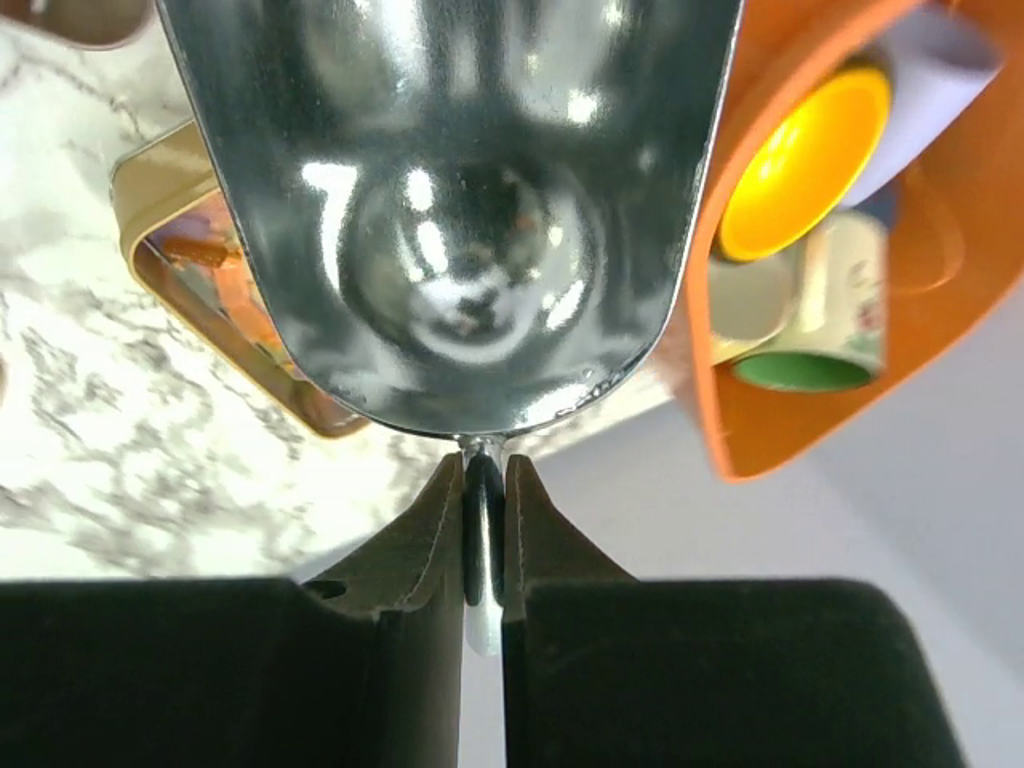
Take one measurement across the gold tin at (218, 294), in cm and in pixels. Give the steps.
True size ~ 14.4 cm
Edges: (136, 152), (283, 407)
Size in the image = sqrt((283 - 136)**2 + (407 - 152)**2) = 294 px
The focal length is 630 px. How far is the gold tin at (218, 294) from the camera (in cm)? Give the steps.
Distance = focal length * true size / size in the image = 630 * 14.4 / 294 = 30.9 cm
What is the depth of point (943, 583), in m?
0.60
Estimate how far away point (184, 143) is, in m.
0.27
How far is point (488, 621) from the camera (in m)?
0.12
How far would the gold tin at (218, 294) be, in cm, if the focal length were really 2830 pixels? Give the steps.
Distance = focal length * true size / size in the image = 2830 * 14.4 / 294 = 138.6 cm
